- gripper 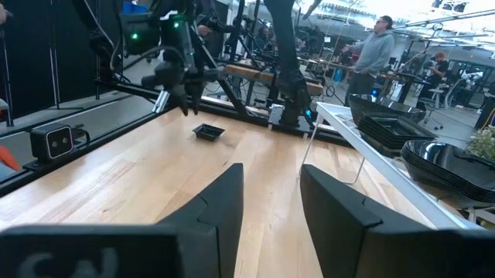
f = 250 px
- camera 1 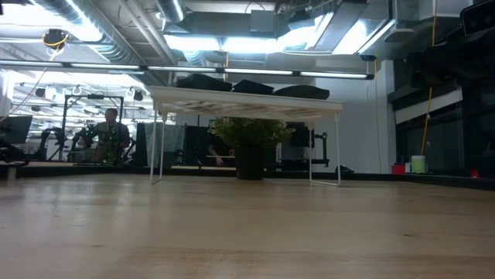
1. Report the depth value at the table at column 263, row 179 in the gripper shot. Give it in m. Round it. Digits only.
0.5
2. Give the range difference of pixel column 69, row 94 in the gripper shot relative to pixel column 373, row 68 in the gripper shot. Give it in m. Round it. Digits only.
-1.3
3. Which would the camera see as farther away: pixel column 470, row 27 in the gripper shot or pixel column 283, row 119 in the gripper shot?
pixel column 470, row 27 in the gripper shot
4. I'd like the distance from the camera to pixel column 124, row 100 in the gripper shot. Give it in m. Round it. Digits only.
0.8
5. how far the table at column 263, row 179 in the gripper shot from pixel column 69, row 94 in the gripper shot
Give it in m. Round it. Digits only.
1.9
